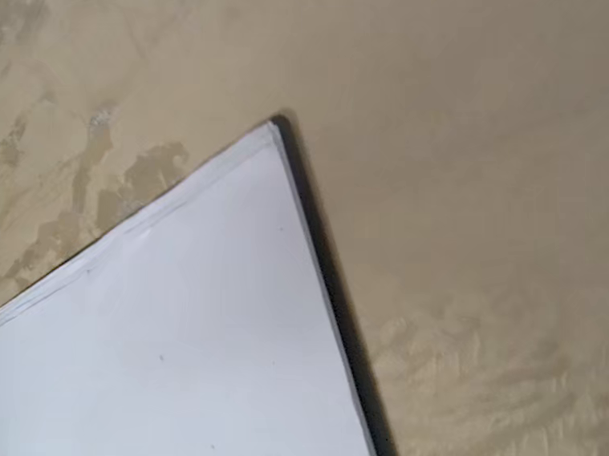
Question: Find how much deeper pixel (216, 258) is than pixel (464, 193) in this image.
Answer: 3.8 centimeters

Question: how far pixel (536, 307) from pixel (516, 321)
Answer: 0.7 centimeters

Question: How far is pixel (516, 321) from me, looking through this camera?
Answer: 16.2 centimeters

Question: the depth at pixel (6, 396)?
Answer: 26.7 centimeters

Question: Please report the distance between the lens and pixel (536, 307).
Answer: 16.0 centimeters

